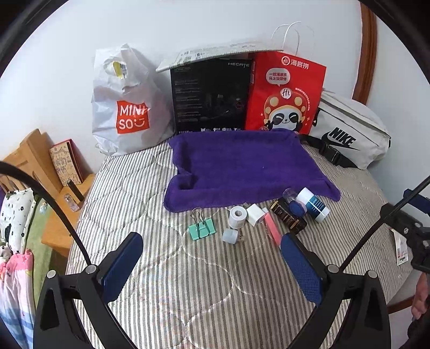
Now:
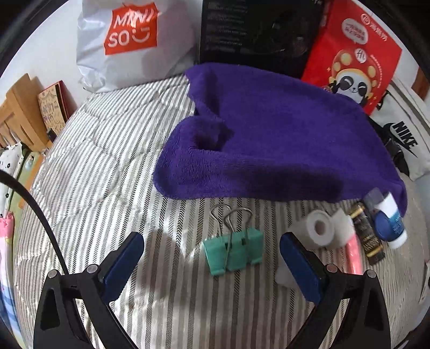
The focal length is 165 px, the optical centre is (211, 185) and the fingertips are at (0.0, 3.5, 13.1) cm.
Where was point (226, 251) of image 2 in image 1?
[197, 228]
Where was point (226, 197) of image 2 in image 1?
[197, 208]
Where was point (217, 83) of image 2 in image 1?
[188, 147]
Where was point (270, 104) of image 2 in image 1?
[223, 152]
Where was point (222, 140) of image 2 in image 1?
[193, 183]
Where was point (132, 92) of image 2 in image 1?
[138, 157]
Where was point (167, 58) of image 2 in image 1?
[156, 133]
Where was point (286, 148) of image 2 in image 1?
[234, 178]
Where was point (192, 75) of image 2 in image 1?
[173, 145]
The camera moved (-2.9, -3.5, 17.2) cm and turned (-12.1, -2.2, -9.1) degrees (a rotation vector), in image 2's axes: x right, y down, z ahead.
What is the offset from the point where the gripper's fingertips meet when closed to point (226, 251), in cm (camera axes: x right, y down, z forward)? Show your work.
Same point in image 1: (197, 228)
Lens distortion: small
Corrected for the turn = (197, 228) rotated by (12.1, 2.2, 9.1) degrees = (200, 190)
Parallax in y = 190 − 251 = -61 px
Pixels from centre = 190 − 185 = 5 px
Depth = (focal length × move down − pixels from centre × move ahead) ÷ parallax = (165 × (-3.5) − 5 × 17.2) ÷ (-61) = (-577.5 − 86) ÷ (-61) = -663.5 ÷ (-61) = 10.9 cm
Right of the camera ≈ 1.0 cm
Down from the camera ≈ 4.6 cm
From the fingertips = (right, down, depth) − fingertips = (1.0, 4.6, 10.9) − (0.0, 3.5, 13.1) = (1.0, 1.1, -2.2) cm
Between the fingers? yes
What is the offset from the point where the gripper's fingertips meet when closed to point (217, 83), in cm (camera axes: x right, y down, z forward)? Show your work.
Same point in image 1: (188, 147)
Lens distortion: too large to triangulate
Estimated depth ≈ 21.3 cm
Right of the camera ≈ 0.9 cm
Down from the camera ≈ -15.4 cm
From the fingertips = (right, down, depth) − fingertips = (0.9, -15.4, 21.3) − (0.0, 3.5, 13.1) = (0.9, -18.9, 8.2) cm
Between the fingers? no
